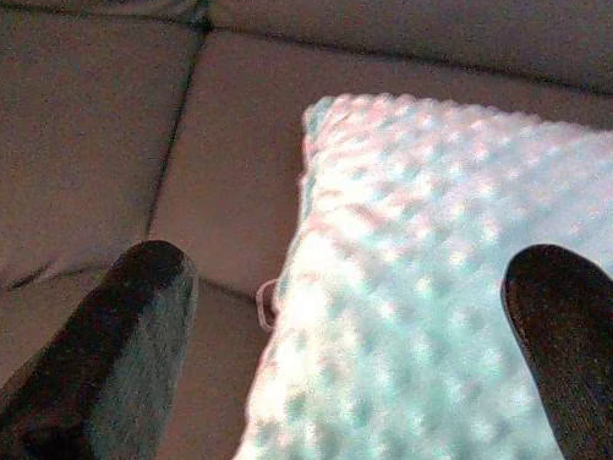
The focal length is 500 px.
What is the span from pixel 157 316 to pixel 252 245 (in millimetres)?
239

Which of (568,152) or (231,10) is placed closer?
(568,152)

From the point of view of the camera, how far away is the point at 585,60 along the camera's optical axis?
0.463 metres

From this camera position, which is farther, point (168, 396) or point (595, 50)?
point (595, 50)

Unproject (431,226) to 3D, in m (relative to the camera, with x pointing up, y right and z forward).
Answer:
(0.001, 0.057, 0.223)

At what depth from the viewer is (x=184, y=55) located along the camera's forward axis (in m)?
0.427

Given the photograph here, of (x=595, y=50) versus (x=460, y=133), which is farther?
(x=595, y=50)

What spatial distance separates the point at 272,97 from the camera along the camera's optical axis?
1.336 feet

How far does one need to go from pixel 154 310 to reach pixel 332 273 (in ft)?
0.479

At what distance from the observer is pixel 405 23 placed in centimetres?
44.3

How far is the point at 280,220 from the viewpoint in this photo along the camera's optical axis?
0.332 meters

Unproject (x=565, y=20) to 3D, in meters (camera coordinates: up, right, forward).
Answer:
(0.190, 0.235, 0.440)

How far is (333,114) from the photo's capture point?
0.315 meters

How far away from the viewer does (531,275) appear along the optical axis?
0.091 metres

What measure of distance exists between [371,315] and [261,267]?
4.69 inches

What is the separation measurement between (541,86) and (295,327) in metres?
0.385

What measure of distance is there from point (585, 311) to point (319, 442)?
0.143 metres

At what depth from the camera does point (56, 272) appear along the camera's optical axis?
0.283m

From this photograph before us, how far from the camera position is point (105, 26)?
1.324 feet

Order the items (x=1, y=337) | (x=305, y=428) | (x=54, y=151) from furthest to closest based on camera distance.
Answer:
(x=54, y=151), (x=1, y=337), (x=305, y=428)

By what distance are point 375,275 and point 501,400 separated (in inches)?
2.77

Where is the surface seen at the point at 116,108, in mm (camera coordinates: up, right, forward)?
(90, -140, 369)

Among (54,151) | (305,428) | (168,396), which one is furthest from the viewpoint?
(54,151)
